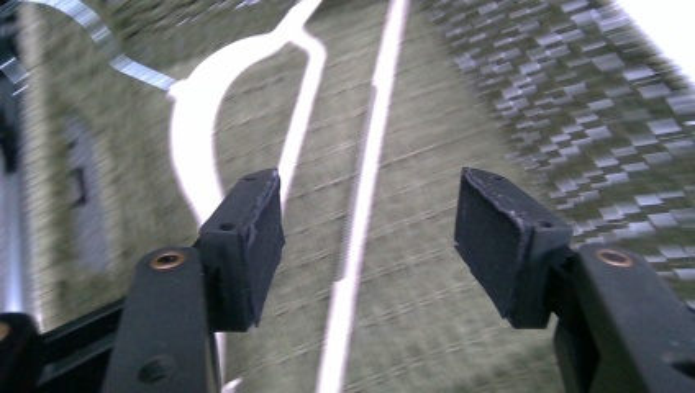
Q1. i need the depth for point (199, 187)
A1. 25.4 cm.

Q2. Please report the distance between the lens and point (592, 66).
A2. 18.2 cm.

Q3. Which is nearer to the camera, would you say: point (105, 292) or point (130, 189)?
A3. Point (105, 292).

